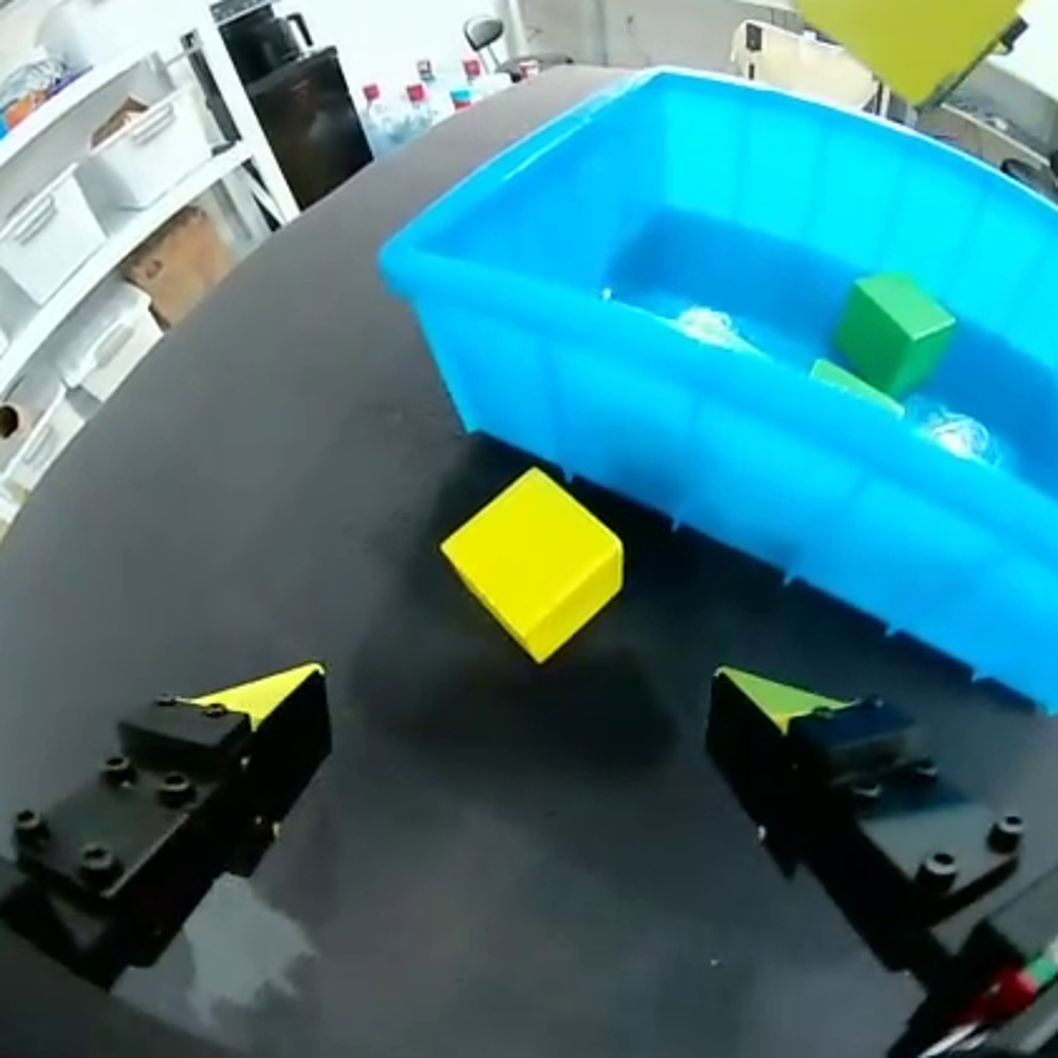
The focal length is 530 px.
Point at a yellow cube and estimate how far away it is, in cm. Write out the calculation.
Pixel: (534, 561)
Edge pixels: (486, 611), (586, 511)
Apparent size = √((586 − 486)² + (611 − 511)²) = 141 px
Physical size ≈ 3.2 cm
Distance from the camera = focal length × physical size ÷ apparent size = 530 × 3.2 ÷ 141 = 12.0 cm
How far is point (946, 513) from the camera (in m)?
0.071
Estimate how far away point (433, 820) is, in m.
0.113
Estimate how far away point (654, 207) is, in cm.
20.8
